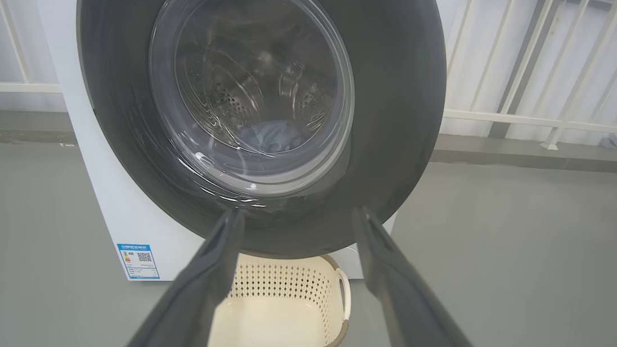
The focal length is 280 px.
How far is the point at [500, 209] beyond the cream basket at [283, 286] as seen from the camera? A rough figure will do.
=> About 42 centimeters.
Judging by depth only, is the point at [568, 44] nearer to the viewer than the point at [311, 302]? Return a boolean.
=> False
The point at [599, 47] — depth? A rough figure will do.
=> About 120 centimeters.
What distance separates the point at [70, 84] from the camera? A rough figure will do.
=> About 37 centimeters.
